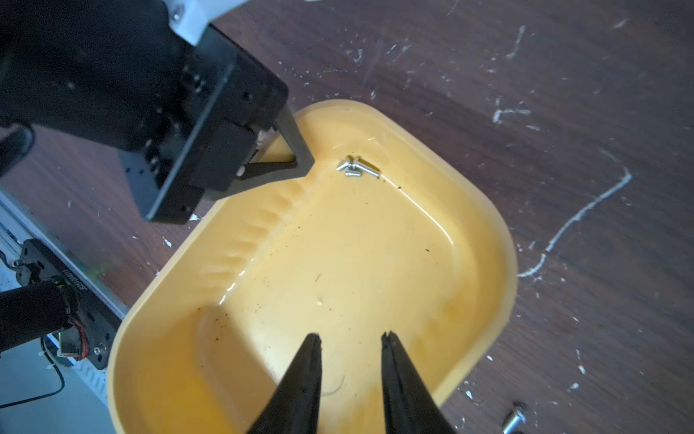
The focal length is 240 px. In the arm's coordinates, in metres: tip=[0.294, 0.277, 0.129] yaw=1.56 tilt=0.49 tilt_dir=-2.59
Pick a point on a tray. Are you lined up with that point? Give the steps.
Tray: pixel (329, 254)
Where the gripper would land: (384, 270)
Offset right in the image ~ -0.048 m
Offset up in the image ~ 0.010 m
Image right, in the arm's axes = (cos(yaw), sin(yaw)) = (cos(1.56), sin(1.56)) = (0.011, 1.000)
Image up, in the arm's axes = (-sin(yaw), cos(yaw)) = (-1.000, 0.011)
Move = offset right * image right + offset up * image up = -0.048 * (0.011, 1.000) + 0.010 * (-1.000, 0.011) = (-0.011, -0.048) m
New position = tip + move = (0.294, 0.277) + (-0.011, -0.048) = (0.283, 0.229) m
Length of the move = sqrt((-0.011)**2 + (-0.048)**2) = 0.049 m
Lined up (within 0.02 m)? 0.049 >= 0.02, so no
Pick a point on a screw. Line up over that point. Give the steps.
Screw: pixel (517, 416)
Where the gripper would land: (384, 270)
Offset right in the image ~ 0.104 m
Offset up in the image ~ -0.100 m
Image right, in the arm's axes = (cos(yaw), sin(yaw)) = (cos(1.56), sin(1.56)) = (0.011, 1.000)
Image up, in the arm's axes = (-sin(yaw), cos(yaw)) = (-1.000, 0.011)
Move = offset right * image right + offset up * image up = 0.104 * (0.011, 1.000) + (-0.100) * (-1.000, 0.011) = (0.101, 0.103) m
New position = tip + move = (0.294, 0.277) + (0.101, 0.103) = (0.395, 0.380) m
Length of the move = sqrt(0.101**2 + 0.103**2) = 0.144 m
Already lined up (within 0.02 m)? 0.144 >= 0.02, so no
